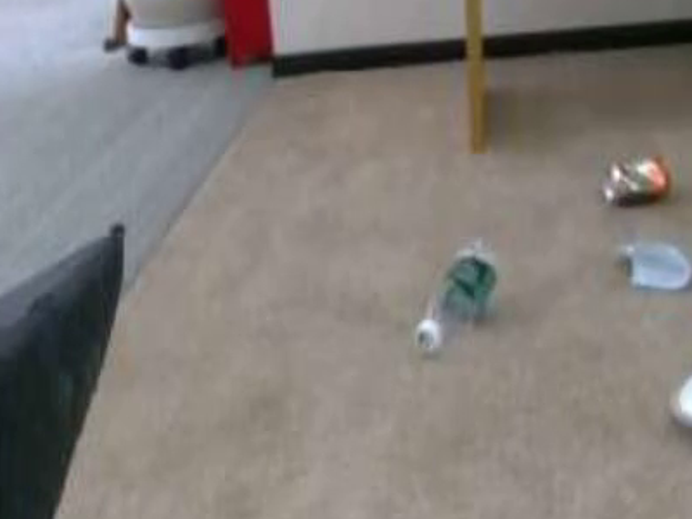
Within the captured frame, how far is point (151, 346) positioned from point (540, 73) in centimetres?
119.9

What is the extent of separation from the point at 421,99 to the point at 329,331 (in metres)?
0.921

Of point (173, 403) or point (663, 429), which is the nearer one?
point (663, 429)

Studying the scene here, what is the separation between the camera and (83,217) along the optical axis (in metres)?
1.643

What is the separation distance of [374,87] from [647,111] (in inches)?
26.80

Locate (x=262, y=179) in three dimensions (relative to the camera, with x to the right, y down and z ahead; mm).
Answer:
(-155, -115, 1668)

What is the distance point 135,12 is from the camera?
250.0 centimetres

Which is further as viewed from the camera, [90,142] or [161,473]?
[90,142]

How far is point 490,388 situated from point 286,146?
3.002 ft

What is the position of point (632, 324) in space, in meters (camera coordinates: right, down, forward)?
(0.372, 0.064, 1.065)

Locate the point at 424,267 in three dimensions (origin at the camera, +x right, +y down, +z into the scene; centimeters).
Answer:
(12.4, 1.1, 126.9)

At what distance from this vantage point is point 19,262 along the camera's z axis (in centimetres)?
149.0

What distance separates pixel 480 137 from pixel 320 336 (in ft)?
2.099

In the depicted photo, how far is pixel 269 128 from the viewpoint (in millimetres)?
1939

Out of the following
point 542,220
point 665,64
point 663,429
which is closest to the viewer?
point 663,429

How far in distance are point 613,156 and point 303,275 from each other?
0.630 metres

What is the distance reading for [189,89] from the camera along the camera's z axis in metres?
2.331

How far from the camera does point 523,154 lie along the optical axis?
1600 millimetres

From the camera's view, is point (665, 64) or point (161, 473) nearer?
point (161, 473)

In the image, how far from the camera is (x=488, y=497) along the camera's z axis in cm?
84.0

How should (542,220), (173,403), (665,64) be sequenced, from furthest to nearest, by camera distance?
(665,64) → (542,220) → (173,403)

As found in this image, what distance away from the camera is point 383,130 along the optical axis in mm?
1819

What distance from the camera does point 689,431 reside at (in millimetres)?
876
